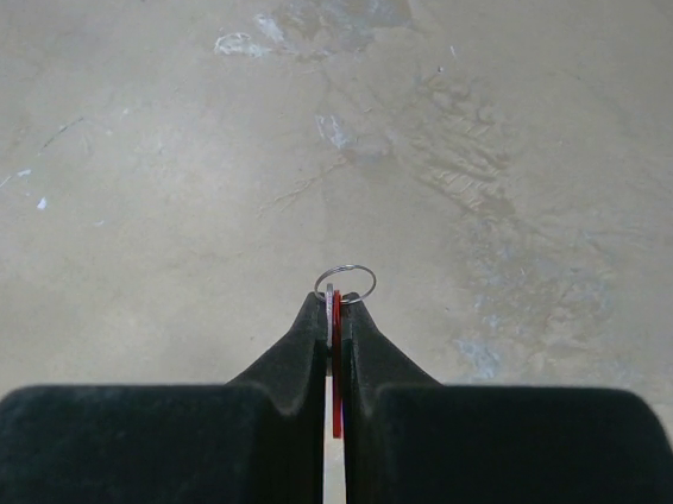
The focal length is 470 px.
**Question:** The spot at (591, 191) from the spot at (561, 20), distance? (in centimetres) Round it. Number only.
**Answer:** 10

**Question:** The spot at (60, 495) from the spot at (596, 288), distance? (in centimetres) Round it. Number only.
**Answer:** 30

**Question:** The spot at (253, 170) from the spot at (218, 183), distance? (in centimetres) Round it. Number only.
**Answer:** 2

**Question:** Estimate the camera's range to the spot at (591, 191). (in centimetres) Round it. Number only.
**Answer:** 27

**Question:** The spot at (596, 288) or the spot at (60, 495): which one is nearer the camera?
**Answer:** spot at (60, 495)

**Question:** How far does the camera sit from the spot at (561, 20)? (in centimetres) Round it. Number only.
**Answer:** 27

